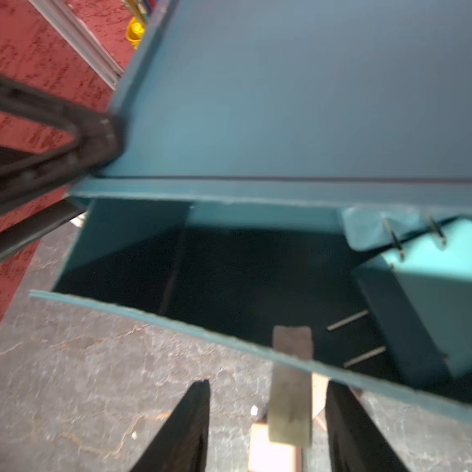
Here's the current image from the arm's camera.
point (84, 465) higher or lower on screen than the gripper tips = lower
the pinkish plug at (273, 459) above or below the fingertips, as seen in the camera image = below
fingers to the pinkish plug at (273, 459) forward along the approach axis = 2.5 inches
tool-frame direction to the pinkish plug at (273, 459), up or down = down
